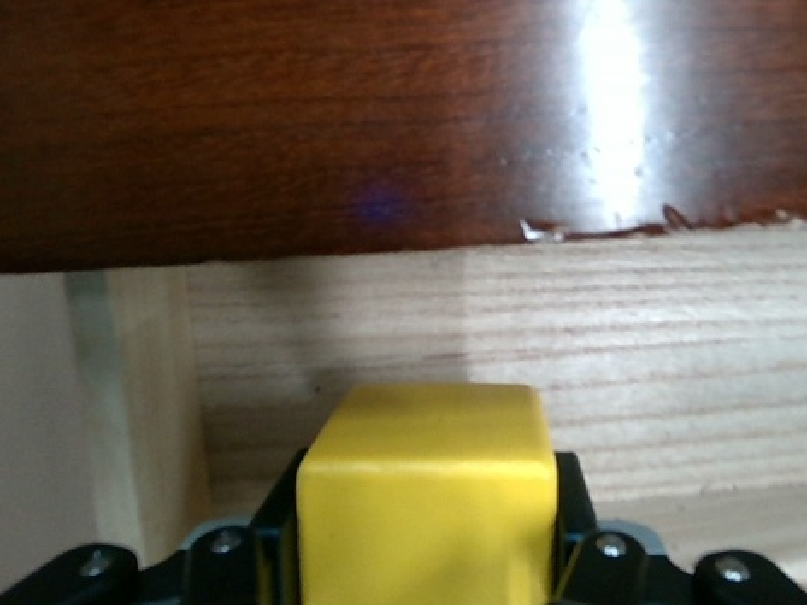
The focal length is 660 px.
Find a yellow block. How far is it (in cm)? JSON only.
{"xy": [424, 479], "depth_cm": 12.1}
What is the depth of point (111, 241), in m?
0.11
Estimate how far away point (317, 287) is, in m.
0.20
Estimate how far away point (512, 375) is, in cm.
21.5
